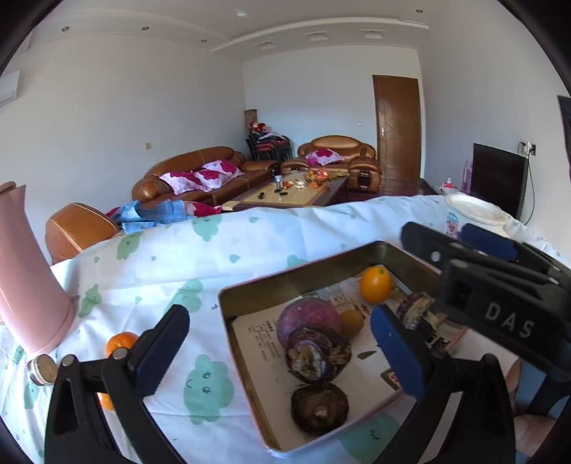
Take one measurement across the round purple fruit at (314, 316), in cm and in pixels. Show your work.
Physical span ≈ 4.9 cm
Edge pixels: (276, 327), (336, 310)
Apparent span = √((336 - 276)² + (327 - 310)²) = 62 px
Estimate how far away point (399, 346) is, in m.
0.07
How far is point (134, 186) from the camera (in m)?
2.15
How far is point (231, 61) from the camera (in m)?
3.19
